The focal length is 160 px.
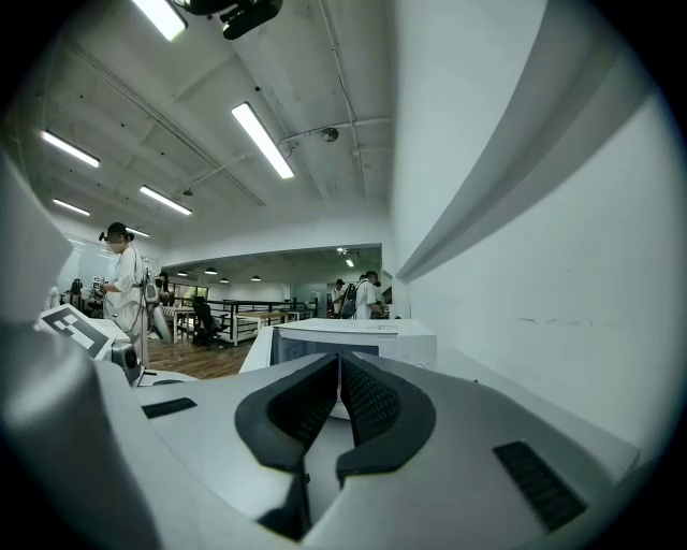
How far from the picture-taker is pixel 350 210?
9.985 ft

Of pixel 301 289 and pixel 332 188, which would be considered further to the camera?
pixel 301 289

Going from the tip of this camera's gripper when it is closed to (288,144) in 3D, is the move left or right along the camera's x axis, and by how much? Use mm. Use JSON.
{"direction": "left", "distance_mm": 726}

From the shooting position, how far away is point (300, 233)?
319.0 cm

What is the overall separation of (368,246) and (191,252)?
5141 mm

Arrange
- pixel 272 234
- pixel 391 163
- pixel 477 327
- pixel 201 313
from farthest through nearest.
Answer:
pixel 272 234
pixel 201 313
pixel 391 163
pixel 477 327

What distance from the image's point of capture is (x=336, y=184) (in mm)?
2795

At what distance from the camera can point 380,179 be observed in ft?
8.11

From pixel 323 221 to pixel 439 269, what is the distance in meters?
2.47

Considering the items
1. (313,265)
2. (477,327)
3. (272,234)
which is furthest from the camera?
(313,265)

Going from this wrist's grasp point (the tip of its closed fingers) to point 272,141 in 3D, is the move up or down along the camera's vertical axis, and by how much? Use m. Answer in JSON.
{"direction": "up", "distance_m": 1.522}

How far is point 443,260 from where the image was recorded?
1.06 metres

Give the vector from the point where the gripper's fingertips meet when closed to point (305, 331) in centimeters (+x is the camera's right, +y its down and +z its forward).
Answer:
(-8.7, 10.1, 29.5)

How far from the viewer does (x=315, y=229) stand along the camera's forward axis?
3137mm

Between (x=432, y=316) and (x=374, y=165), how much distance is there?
2193mm

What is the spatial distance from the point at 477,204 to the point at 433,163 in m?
0.32

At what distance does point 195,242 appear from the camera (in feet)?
12.78

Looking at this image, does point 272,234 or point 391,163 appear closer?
point 391,163

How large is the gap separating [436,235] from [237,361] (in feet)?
10.26

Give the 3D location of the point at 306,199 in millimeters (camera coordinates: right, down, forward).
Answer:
(-753, -1563, 3288)

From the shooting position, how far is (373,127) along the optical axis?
5.063ft

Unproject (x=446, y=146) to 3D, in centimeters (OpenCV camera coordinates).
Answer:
(44.7, -53.6, 52.1)

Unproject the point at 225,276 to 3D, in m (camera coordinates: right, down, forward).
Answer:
(-3.858, 0.159, 4.770)

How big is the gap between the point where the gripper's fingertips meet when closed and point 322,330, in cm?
30.0

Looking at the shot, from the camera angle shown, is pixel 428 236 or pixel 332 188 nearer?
pixel 428 236

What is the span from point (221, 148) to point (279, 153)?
133.7 centimetres

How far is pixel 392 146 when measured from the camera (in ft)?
5.43
